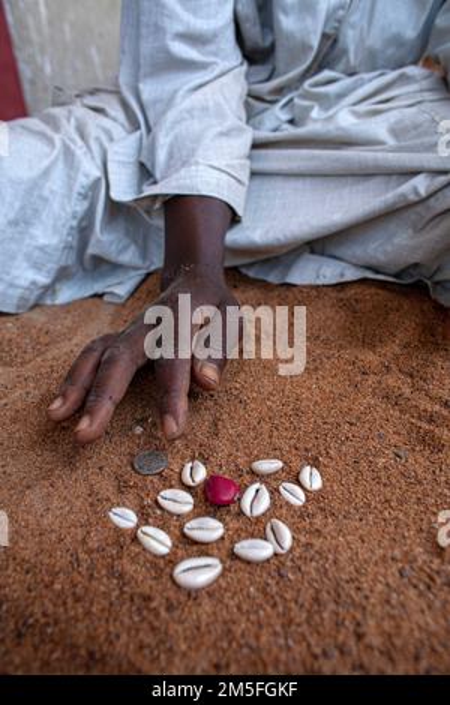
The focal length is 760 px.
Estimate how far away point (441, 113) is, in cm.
51.8
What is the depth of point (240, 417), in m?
0.443
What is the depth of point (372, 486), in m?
0.394
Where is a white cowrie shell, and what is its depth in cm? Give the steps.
Pixel: (197, 572)
Edge pixels: (174, 578), (221, 566)
Span in pixels = sqrt((221 - 174)^2 + (578 - 566)^2) = 49 px
Physical span ≈ 2.2 cm
Depth = focal length * physical span / span in pixels = 760 * 2.2 / 49 = 34.1 cm
